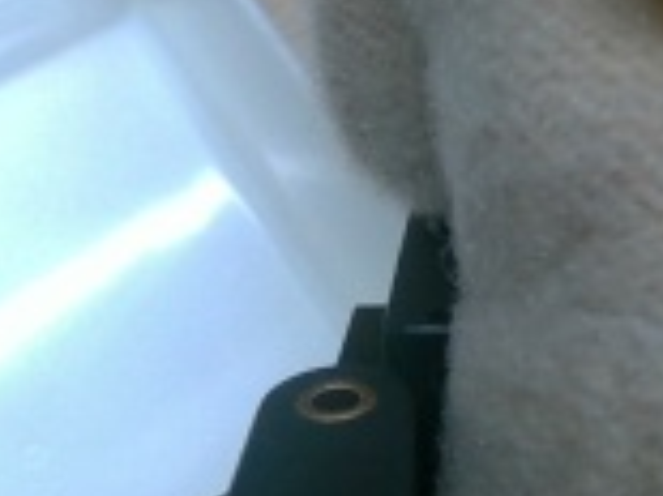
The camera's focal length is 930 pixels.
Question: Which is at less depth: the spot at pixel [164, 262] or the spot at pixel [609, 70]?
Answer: the spot at pixel [609, 70]

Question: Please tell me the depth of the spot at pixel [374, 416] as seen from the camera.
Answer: approximately 7.8 centimetres

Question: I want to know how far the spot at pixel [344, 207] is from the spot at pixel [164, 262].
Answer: approximately 5.4 centimetres

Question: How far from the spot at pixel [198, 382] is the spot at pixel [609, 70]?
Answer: approximately 22.3 centimetres

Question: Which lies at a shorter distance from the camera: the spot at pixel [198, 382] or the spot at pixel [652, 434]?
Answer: the spot at pixel [652, 434]

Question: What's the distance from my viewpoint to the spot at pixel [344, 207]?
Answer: approximately 28.7 centimetres

